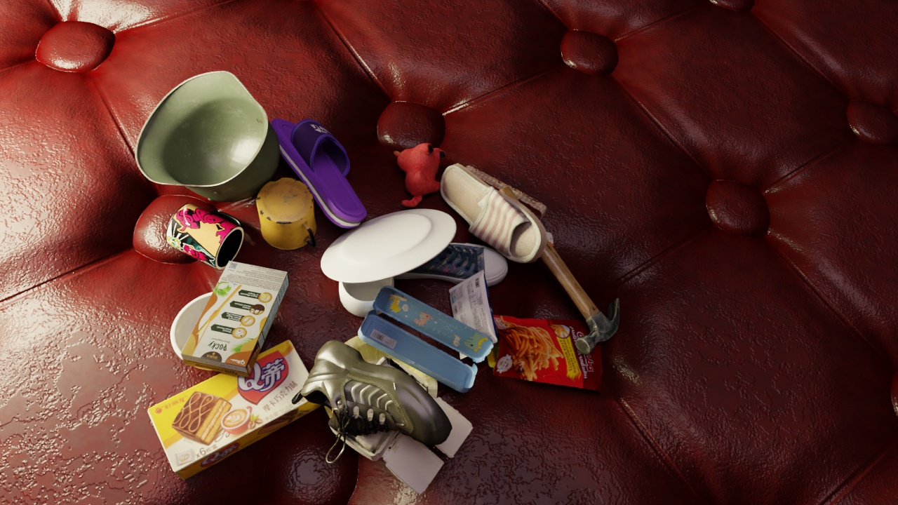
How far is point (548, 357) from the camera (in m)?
1.089
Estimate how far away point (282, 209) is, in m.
1.097
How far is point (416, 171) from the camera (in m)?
1.210
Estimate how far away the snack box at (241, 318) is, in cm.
102.6
